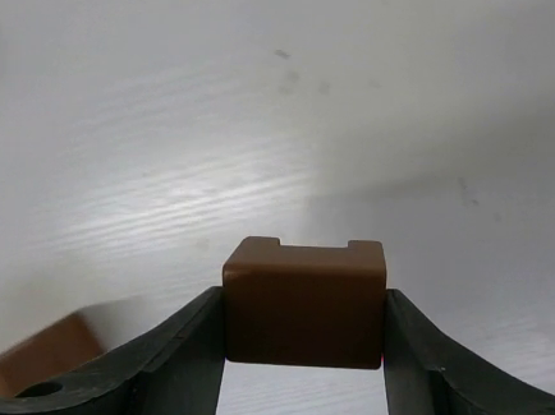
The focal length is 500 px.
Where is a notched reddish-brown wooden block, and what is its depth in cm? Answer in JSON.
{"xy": [304, 284], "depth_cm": 13.1}
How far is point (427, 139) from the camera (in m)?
0.202
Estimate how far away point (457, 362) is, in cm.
9.0
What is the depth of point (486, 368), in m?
0.088
